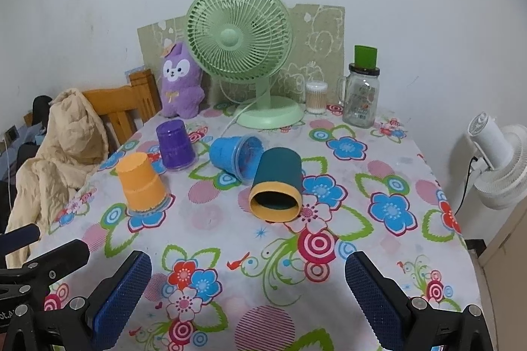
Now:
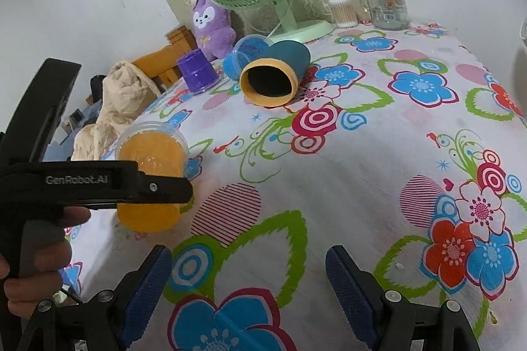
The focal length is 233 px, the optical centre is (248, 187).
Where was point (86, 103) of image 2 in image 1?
[23, 121]
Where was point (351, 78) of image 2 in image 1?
[337, 197]
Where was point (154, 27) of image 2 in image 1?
[116, 61]
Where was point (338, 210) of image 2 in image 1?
[348, 325]
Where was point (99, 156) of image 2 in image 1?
[48, 208]
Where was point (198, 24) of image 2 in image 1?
[169, 76]
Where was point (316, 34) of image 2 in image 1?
[289, 120]
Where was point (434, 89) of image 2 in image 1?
[400, 215]
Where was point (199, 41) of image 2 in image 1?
[165, 94]
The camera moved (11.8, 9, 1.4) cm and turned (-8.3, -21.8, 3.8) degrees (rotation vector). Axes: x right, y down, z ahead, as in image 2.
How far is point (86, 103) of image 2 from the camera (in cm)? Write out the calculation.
Same point in image 1: (23, 121)
Lens distortion: too large to triangulate
Depth by eye ≈ 115.5 cm
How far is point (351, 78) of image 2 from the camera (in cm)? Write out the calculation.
Same point in image 1: (337, 197)
Lens distortion: too large to triangulate
Depth by eye ≈ 23.6 cm
